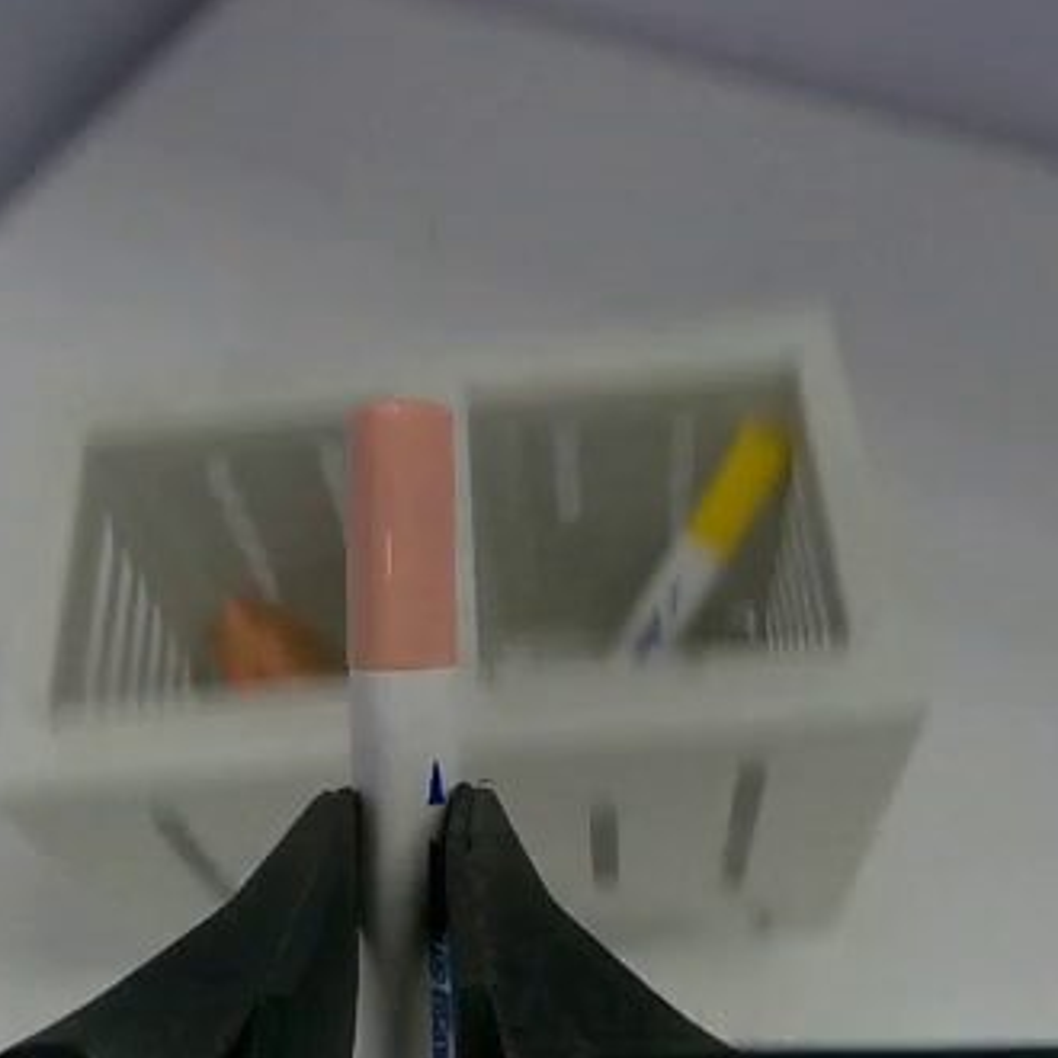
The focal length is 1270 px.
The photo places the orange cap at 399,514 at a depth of 14.7 centimeters.
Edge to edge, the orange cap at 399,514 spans 1.3 centimeters.
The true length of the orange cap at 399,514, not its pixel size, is 3.1 centimeters.
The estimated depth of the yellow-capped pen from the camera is 30.0 centimeters.
